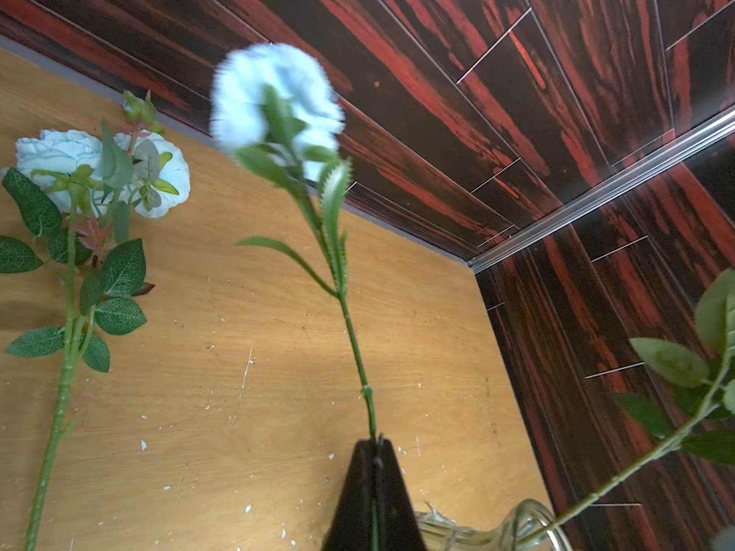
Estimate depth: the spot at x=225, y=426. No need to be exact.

From the lens, the spot at x=225, y=426 is about 0.30 m away.

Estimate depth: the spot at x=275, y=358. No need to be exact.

From the lens, the spot at x=275, y=358 is about 0.37 m away.

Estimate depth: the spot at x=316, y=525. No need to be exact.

From the lens, the spot at x=316, y=525 is about 0.32 m away.

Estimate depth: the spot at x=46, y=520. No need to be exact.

From the lens, the spot at x=46, y=520 is about 0.20 m away.

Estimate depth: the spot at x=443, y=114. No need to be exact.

From the lens, the spot at x=443, y=114 is about 0.48 m away.

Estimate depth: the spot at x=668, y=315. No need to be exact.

From the lens, the spot at x=668, y=315 is about 0.61 m away.

